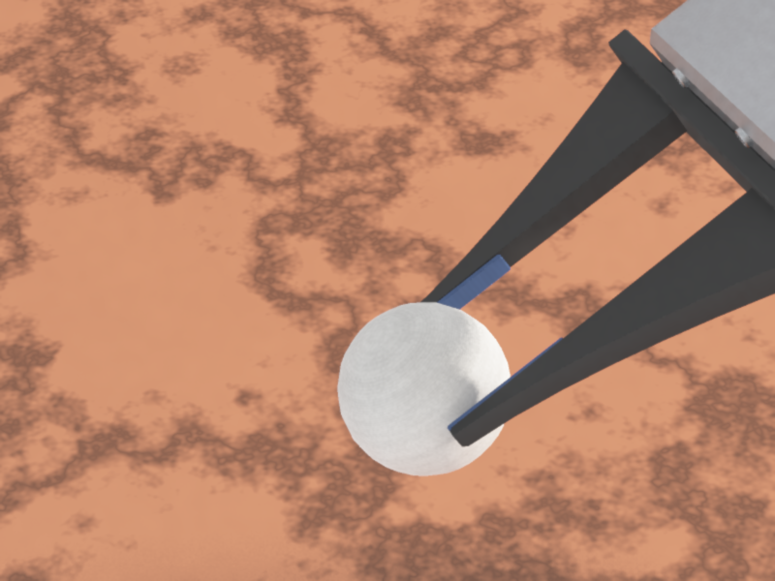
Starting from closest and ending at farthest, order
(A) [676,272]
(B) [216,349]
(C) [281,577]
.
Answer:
(A) [676,272] < (C) [281,577] < (B) [216,349]

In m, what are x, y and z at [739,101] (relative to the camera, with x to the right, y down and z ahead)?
(0.077, -0.042, 0.500)

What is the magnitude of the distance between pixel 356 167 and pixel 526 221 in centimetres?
52.9

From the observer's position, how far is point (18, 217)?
103.9 centimetres

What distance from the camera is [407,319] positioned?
0.51m

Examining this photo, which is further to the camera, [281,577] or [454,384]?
[281,577]

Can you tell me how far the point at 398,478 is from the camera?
90.5 cm

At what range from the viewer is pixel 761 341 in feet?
3.17

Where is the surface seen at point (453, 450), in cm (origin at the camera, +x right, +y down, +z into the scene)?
(1.5, 3.6, 51.1)

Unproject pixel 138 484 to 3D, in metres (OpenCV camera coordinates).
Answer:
(-0.099, 0.077, 0.905)

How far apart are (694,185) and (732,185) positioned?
0.058 ft

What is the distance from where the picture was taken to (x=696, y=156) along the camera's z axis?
106.6 cm

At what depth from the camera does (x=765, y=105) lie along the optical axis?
49.4 cm

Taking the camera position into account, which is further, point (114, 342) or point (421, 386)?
point (114, 342)

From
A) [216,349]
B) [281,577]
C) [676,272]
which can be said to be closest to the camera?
[676,272]

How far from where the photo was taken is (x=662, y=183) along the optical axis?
41.37 inches

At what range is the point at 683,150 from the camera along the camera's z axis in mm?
1070

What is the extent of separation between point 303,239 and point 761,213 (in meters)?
0.55

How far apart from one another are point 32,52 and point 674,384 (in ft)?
1.28

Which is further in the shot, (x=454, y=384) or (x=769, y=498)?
(x=769, y=498)

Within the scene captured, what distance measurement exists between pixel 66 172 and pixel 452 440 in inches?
23.11

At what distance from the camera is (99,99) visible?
111.0 centimetres

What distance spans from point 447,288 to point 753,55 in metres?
0.09
